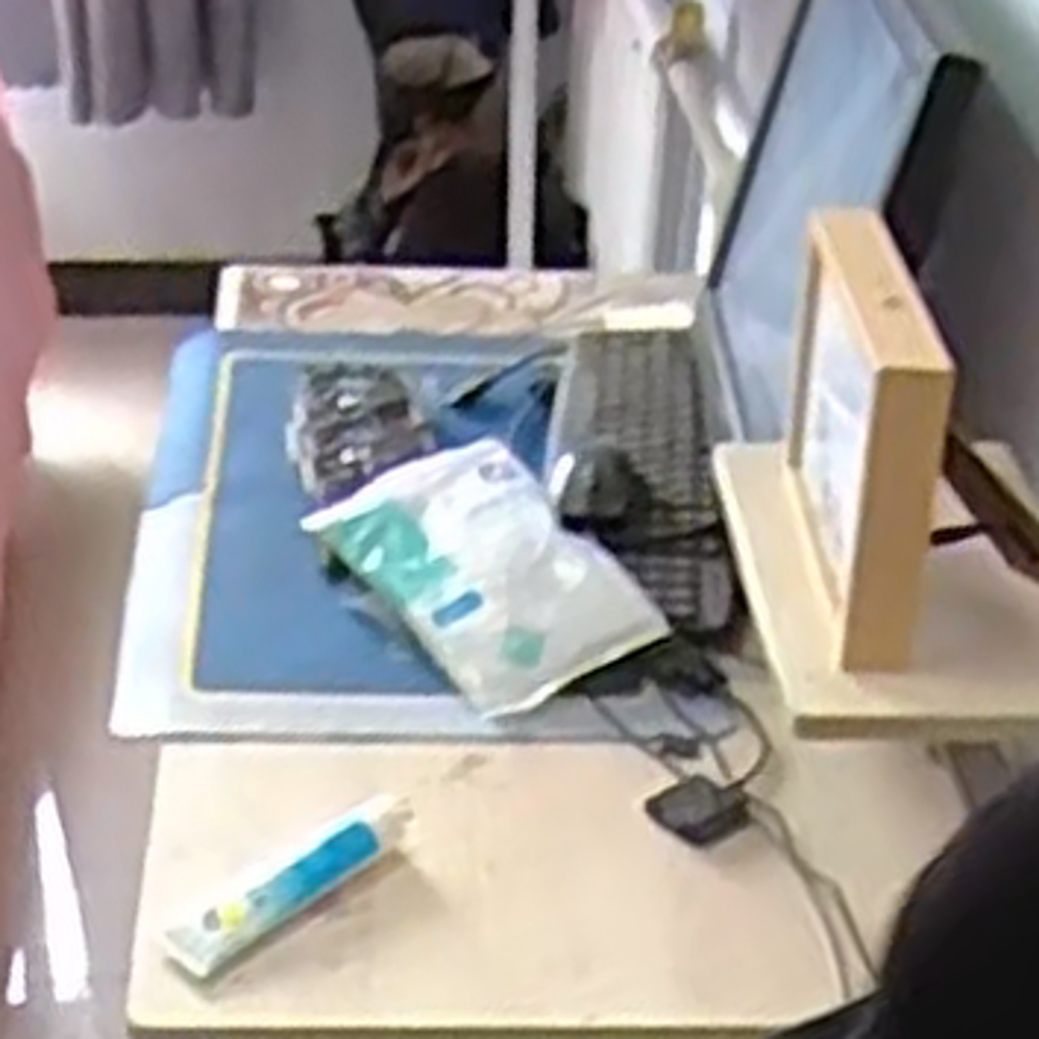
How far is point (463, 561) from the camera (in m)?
1.46
